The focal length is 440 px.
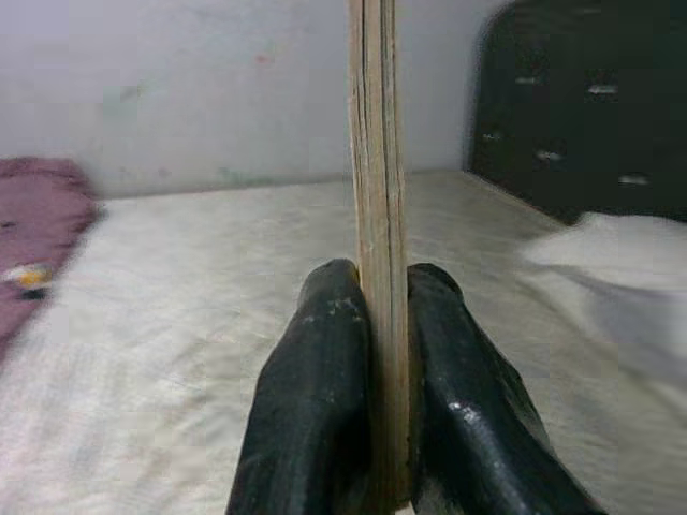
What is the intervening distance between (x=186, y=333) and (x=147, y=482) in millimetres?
278

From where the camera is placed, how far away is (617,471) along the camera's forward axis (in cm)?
52.3

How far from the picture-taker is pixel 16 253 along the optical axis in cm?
93.3

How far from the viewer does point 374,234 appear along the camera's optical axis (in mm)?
76

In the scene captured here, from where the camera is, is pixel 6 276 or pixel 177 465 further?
pixel 6 276

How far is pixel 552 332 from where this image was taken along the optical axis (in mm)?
760

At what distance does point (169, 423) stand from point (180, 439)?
0.116ft

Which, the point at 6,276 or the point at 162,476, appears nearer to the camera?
the point at 162,476

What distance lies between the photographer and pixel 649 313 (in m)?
0.62

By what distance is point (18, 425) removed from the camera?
58.1cm

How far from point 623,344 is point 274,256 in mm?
679

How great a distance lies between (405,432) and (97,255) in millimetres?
1087

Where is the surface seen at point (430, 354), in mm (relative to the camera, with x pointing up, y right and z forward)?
(-15, 12, 65)

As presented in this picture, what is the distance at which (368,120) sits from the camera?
0.262 feet

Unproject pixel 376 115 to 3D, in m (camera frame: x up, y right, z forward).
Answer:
(0.026, 0.005, 0.079)

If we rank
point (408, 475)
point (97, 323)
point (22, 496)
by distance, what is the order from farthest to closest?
point (97, 323) > point (22, 496) > point (408, 475)

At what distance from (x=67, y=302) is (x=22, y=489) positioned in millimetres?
411

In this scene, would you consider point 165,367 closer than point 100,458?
No

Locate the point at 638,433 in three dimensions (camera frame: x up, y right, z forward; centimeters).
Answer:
(-23.2, 38.1, 57.2)

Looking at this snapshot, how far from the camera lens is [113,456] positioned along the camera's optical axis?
0.54m

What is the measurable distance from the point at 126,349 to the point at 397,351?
75.1cm

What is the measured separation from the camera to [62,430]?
571mm

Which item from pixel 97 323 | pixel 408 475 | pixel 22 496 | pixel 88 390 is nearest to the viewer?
pixel 408 475
